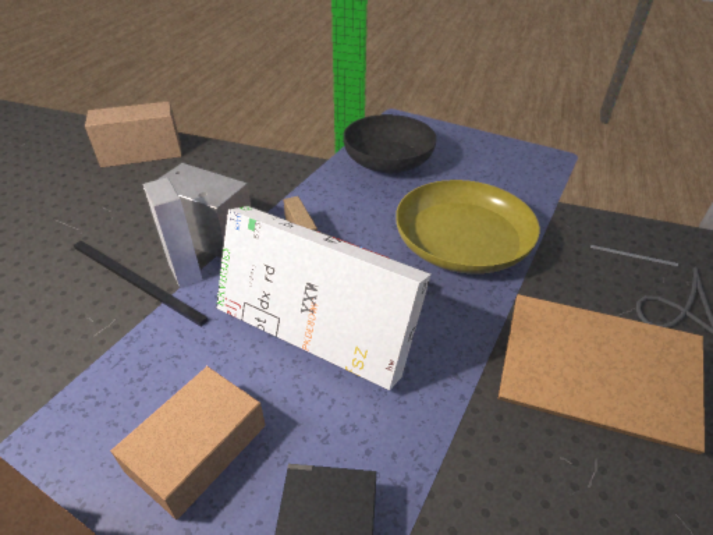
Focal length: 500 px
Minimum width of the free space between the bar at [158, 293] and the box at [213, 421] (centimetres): 6.2 cm
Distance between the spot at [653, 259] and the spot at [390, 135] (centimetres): 31.0 cm
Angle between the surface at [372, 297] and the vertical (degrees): 24 deg
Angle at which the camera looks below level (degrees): 42 deg
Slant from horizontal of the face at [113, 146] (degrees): 90 deg
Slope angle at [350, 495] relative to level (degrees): 0 deg
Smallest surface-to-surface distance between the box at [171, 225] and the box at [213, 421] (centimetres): 11.1 cm
